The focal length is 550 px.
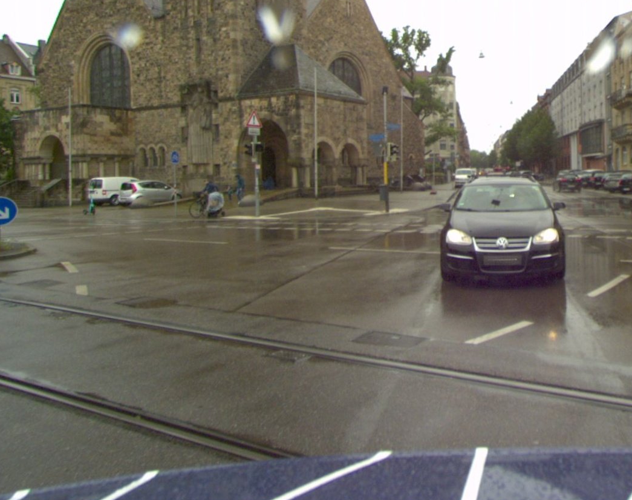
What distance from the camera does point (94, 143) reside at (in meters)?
43.6

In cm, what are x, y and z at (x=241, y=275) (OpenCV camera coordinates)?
(-109, 38, 1036)

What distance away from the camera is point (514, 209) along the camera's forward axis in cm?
995

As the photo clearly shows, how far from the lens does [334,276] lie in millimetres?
9522

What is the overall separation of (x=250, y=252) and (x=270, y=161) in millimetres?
29706

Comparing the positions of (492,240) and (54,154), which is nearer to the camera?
(492,240)

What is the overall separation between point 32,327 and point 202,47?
118 ft

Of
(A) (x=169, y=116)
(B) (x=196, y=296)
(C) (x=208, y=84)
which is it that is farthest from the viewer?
(A) (x=169, y=116)

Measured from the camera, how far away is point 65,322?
25.5ft

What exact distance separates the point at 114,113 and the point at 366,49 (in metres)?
21.3

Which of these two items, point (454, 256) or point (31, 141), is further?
point (31, 141)

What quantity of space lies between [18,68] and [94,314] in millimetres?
92232

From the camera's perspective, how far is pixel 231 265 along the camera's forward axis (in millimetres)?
11440

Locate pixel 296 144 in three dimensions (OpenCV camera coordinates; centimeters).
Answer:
(-92, -656, 3578)

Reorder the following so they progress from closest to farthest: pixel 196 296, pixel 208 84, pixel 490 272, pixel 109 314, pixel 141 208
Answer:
pixel 490 272
pixel 109 314
pixel 196 296
pixel 141 208
pixel 208 84

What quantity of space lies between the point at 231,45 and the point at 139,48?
9.96 m

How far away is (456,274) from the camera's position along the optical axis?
6919mm

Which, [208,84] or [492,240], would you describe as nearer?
[492,240]

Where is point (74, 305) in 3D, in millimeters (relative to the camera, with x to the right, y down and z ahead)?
(-2970, 652, 8787)

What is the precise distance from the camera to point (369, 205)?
2943cm

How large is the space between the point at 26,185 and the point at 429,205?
32241mm

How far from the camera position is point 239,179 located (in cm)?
3947

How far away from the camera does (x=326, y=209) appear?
92.5 ft
